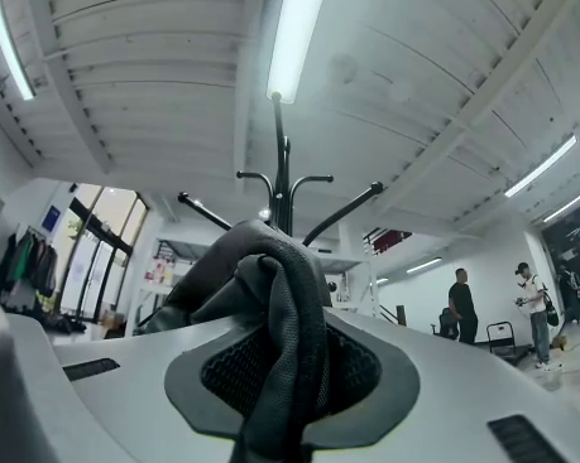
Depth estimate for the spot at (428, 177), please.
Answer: 1987 millimetres
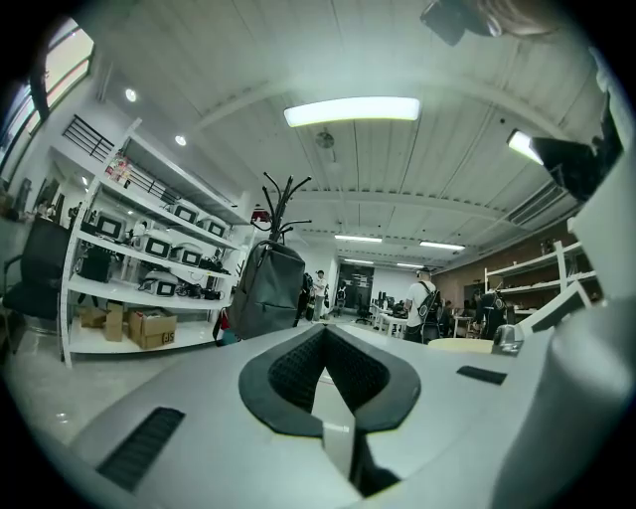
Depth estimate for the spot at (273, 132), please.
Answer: 1585 millimetres
